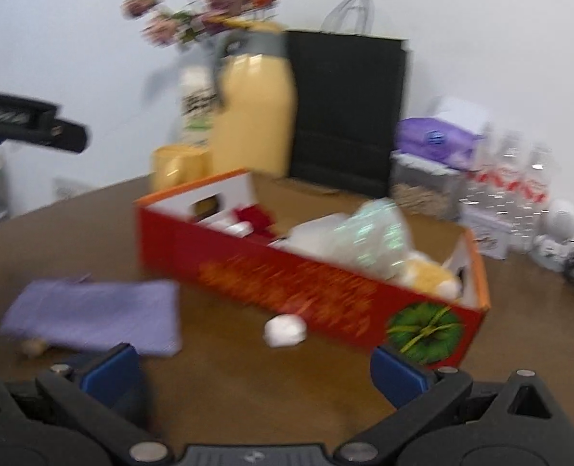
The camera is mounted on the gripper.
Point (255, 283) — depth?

Roughly 303 mm.

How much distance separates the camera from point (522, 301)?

Roughly 416 mm.

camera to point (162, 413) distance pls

Estimated at 195 mm.

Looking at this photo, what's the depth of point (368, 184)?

Looks like 639 mm.

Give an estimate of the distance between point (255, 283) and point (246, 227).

About 112 mm.

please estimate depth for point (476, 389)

I'd estimate 80 mm.

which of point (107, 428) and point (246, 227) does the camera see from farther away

The more distant is point (246, 227).

